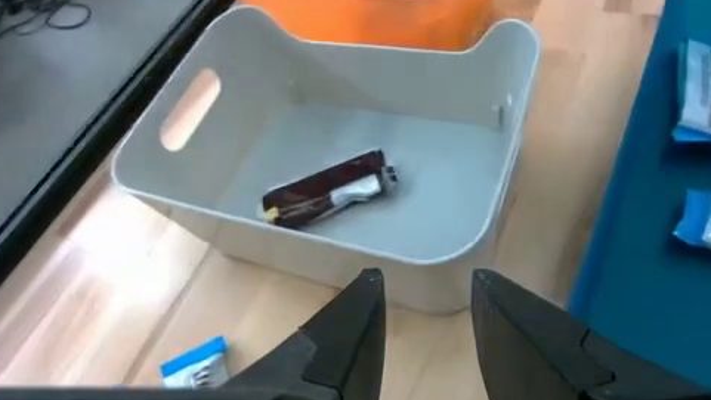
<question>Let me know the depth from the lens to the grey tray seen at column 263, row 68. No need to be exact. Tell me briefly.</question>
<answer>Somewhere near 32 cm.</answer>
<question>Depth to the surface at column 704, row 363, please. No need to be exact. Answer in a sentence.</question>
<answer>Its depth is about 20 cm.</answer>
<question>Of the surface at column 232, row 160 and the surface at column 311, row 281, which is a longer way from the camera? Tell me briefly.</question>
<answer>the surface at column 232, row 160</answer>
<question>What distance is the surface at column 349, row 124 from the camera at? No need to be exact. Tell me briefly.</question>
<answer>Somewhere near 32 cm.</answer>
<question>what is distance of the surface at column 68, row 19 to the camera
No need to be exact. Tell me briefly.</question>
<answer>Somewhere near 237 cm.</answer>
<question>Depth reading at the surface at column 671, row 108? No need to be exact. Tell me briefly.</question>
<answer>27 cm or so.</answer>
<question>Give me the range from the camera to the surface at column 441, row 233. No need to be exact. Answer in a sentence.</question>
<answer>Its depth is about 26 cm.</answer>
